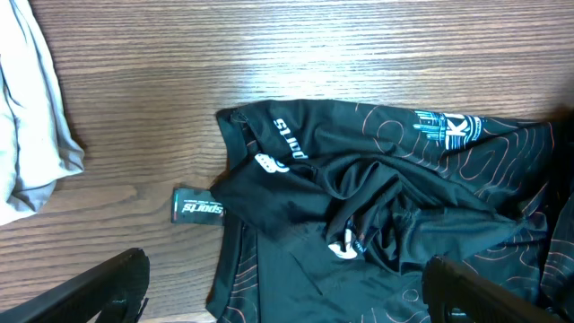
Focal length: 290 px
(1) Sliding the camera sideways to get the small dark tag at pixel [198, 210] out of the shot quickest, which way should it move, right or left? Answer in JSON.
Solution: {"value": "right"}
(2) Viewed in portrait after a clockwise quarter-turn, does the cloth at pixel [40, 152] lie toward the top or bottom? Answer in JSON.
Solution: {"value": "top"}
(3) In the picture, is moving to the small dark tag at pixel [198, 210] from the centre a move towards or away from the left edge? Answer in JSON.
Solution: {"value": "towards"}
